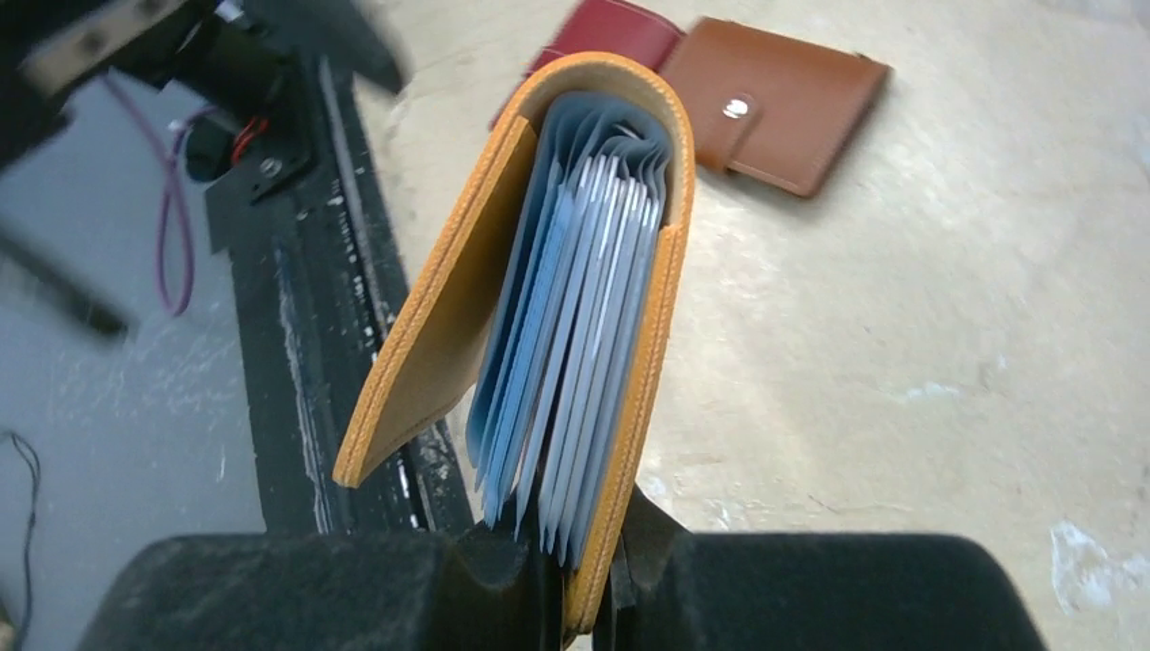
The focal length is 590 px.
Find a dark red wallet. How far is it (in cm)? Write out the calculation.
Pixel: (604, 34)
Endpoints: (553, 38), (682, 33)
Span in the image = sqrt((682 - 553)**2 + (38 - 33)**2) = 129 px
Real span ~ 7.8 cm
Distance = focal length * real span / span in the image = 590 * 7.8 / 129 = 35.7 cm
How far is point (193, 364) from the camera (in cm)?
44.3
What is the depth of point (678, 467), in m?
0.29
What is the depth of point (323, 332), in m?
0.40
